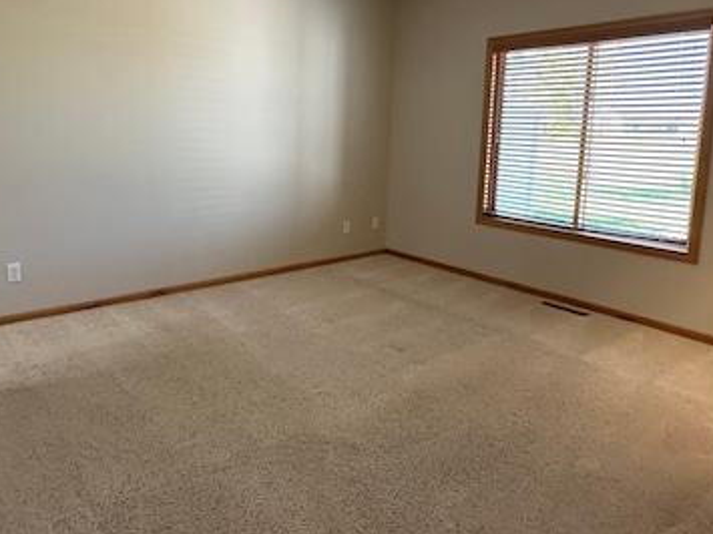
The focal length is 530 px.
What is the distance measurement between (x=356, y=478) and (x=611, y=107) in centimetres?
303

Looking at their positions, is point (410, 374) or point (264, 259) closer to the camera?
point (410, 374)

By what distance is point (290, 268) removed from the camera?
15.3 feet

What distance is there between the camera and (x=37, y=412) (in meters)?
2.32

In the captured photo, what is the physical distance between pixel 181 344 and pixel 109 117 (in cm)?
154

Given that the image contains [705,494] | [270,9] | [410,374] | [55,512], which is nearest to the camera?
[55,512]

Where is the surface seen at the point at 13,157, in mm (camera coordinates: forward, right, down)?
(2898, -2062, -654)

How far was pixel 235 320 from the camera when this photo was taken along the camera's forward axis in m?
3.51

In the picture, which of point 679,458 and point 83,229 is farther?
point 83,229

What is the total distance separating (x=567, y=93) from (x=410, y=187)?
161 centimetres

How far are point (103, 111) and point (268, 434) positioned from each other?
2282mm

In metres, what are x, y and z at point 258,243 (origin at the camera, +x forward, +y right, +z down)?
(4.37, -0.83, -0.22)

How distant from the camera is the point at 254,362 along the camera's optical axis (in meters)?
2.95

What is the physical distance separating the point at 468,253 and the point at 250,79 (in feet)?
7.72

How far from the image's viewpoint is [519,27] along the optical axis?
401 centimetres

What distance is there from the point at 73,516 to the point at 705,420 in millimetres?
2669

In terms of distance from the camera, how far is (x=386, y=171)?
5.23 meters

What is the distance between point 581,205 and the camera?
4053 mm

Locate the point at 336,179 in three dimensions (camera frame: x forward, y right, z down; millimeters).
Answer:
(4824, -201, -827)

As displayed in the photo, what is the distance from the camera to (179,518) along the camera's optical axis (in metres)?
1.84

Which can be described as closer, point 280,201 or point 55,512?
point 55,512

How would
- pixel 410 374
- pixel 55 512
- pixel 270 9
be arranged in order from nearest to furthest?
pixel 55 512, pixel 410 374, pixel 270 9

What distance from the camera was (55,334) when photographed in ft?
10.1
